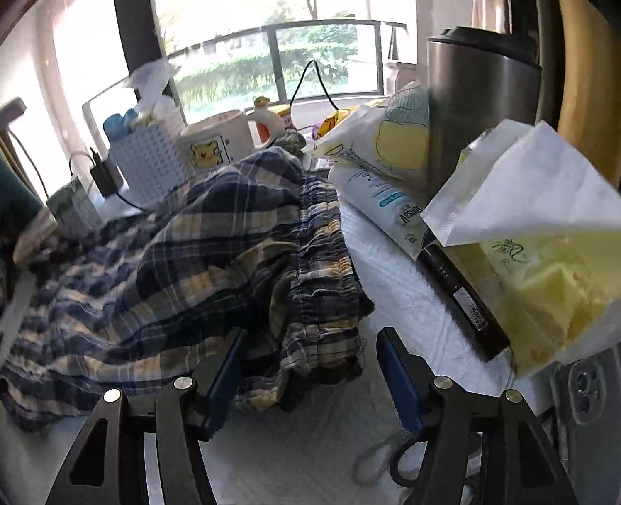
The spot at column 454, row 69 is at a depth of 10.9 centimeters.
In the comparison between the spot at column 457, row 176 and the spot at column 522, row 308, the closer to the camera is the spot at column 522, row 308.
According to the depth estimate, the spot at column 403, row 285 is 16.6 centimeters from the camera.
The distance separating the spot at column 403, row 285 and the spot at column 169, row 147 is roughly 31.4 centimeters.
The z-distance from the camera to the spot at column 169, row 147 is 27.6 centimeters.
